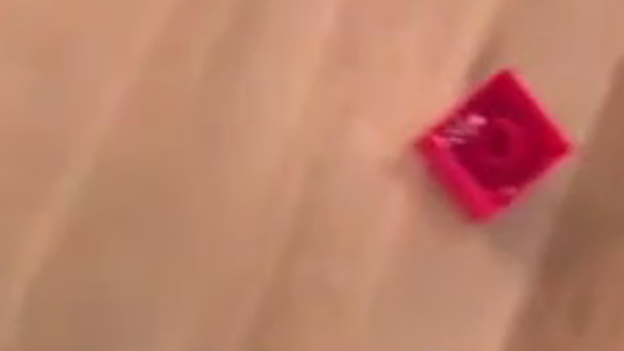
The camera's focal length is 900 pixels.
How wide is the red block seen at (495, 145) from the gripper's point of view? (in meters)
approx. 0.035 meters
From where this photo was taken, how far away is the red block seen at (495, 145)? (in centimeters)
approx. 26.2 centimeters
